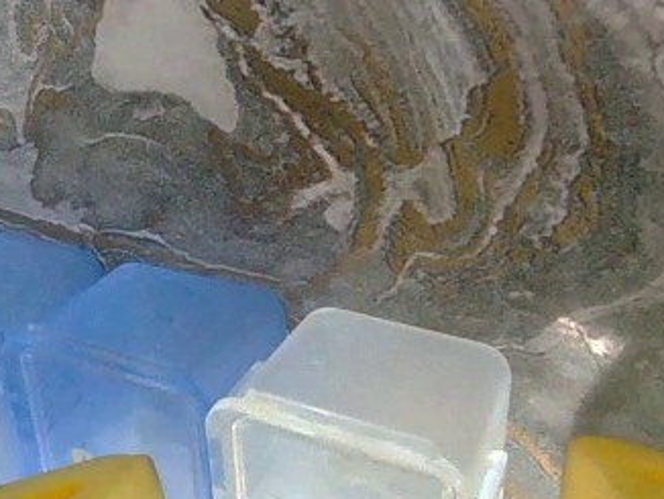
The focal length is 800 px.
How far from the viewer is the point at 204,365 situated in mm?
92

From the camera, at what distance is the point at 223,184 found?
101mm

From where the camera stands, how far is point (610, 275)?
0.277 ft

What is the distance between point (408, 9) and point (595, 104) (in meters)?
0.021

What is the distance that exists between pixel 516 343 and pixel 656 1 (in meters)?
0.041

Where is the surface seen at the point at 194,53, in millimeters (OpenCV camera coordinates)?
(-16, -23, 94)

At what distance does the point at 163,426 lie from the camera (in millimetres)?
91

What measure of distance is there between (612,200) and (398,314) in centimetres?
3.0

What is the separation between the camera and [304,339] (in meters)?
0.094

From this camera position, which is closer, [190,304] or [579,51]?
[579,51]

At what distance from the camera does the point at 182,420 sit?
9.0 cm

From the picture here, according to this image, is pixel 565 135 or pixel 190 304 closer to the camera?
pixel 565 135

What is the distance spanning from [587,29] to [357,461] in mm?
48

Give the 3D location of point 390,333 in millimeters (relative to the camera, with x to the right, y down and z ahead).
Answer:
(7, 9, 92)

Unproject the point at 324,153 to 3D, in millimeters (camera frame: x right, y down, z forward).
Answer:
(-1, -11, 92)

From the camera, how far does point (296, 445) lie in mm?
83

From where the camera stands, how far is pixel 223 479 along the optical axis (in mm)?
89

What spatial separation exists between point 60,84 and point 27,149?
0.013 meters

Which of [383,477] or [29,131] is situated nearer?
[383,477]

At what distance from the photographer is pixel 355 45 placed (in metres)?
0.085

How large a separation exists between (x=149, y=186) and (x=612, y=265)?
0.193ft
